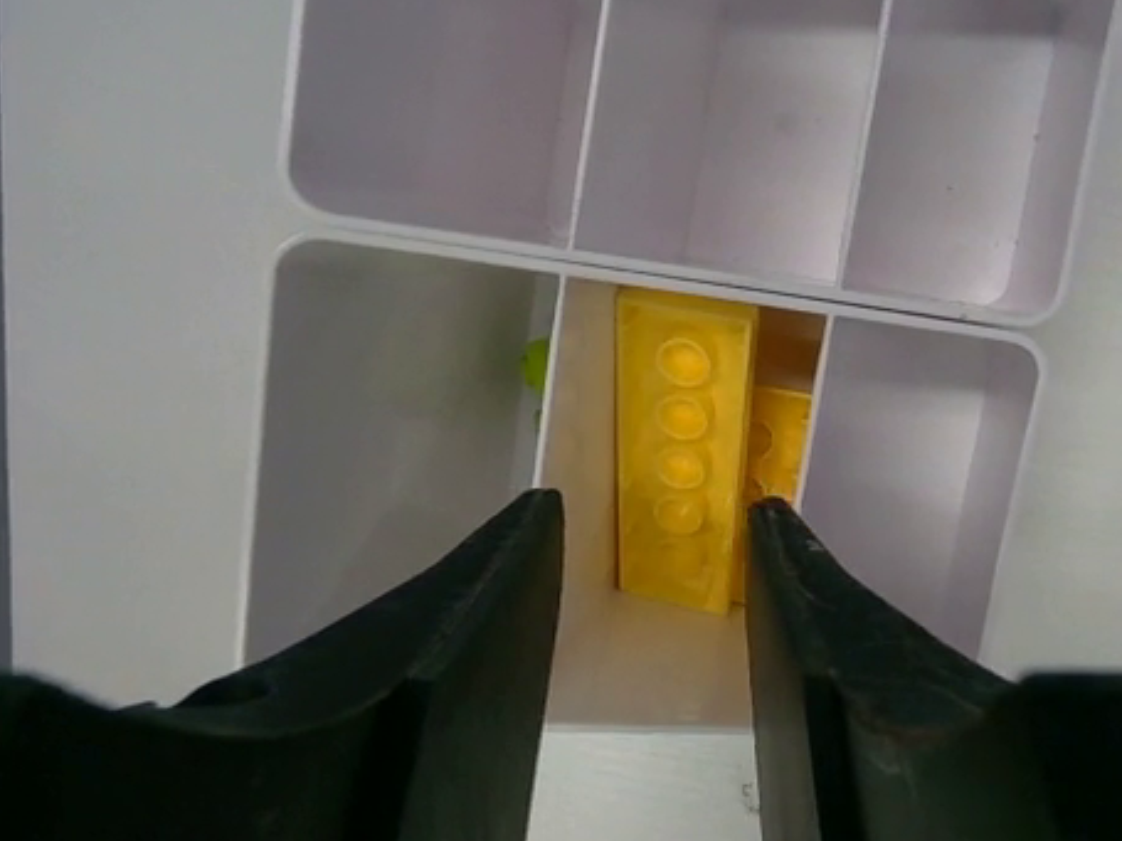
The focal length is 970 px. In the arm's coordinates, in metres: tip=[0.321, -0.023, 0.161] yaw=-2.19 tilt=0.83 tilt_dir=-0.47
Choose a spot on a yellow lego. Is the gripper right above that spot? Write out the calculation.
Yellow lego: at (684, 351)
Where the gripper would land: (719, 450)
Gap right in the picture ≈ -0.007 m
Gap up in the picture ≈ 0.024 m
Picture right, in the arm's axes = (cos(yaw), sin(yaw)) = (cos(-2.19), sin(-2.19)) = (-0.580, -0.814)
Picture up, in the arm's axes = (-sin(yaw), cos(yaw)) = (0.814, -0.580)
Move = gap right × picture right + gap up × picture up = -0.007 × (-0.580, -0.814) + 0.024 × (0.814, -0.580) = (0.024, -0.008) m
Goal = tip + move = (0.321, -0.023) + (0.024, -0.008) = (0.345, -0.031) m
Distance to move = √(0.024² + (-0.008)²) = 0.025 m
Lined up (within 0.02 m)? 0.025 ≥ 0.02, so no
